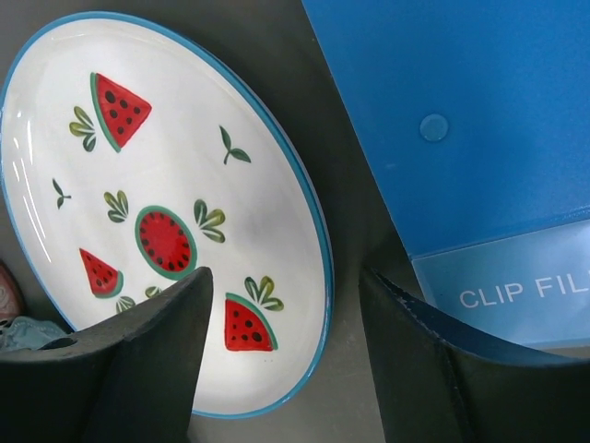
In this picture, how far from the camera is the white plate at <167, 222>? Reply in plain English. The camera is 18.1cm from the white plate at <167, 222>.
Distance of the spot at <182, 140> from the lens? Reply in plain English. Estimated at 15.7cm.
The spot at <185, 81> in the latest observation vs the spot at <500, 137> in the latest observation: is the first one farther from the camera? yes
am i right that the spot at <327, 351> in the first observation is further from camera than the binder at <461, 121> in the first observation yes
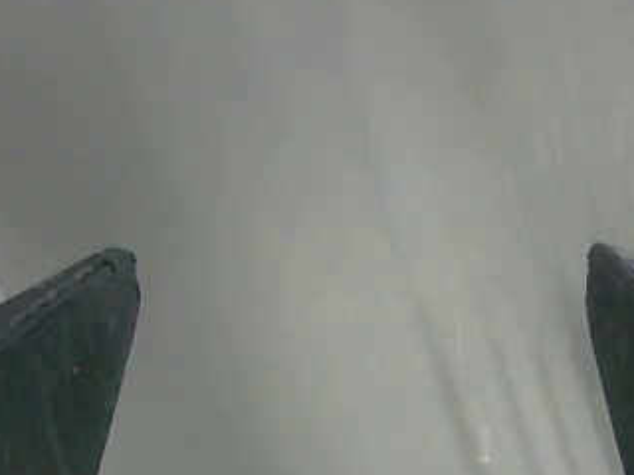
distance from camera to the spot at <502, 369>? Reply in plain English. Approximately 33.3cm.
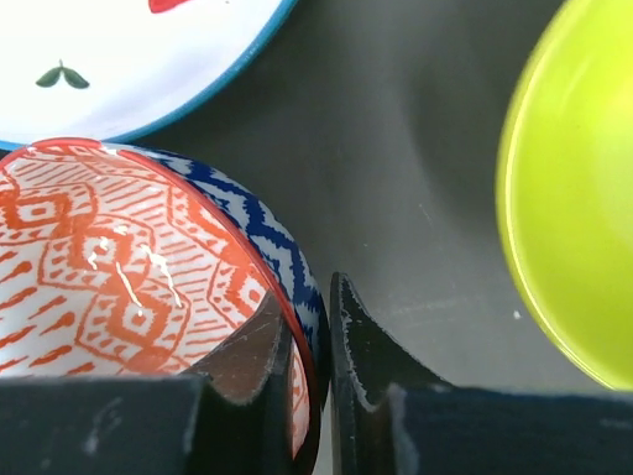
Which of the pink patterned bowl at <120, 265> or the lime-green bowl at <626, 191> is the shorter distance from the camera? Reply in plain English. The closer one is the lime-green bowl.
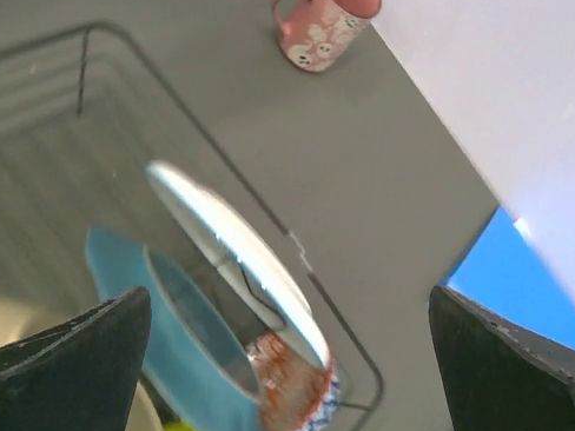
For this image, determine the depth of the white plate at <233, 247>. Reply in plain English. About 26.9cm from the camera.
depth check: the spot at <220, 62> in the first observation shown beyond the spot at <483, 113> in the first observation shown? yes
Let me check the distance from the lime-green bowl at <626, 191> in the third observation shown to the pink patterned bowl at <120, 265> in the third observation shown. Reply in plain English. ~15.3cm
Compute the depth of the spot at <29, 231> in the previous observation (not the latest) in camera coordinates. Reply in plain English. 14.9cm, roughly.
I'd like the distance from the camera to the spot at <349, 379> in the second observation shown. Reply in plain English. The spot at <349, 379> in the second observation shown sits about 32.7cm away.
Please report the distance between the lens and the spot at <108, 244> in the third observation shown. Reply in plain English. That's 15.7cm.
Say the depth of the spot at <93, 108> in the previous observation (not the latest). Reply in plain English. It's roughly 15.8cm from the lens.
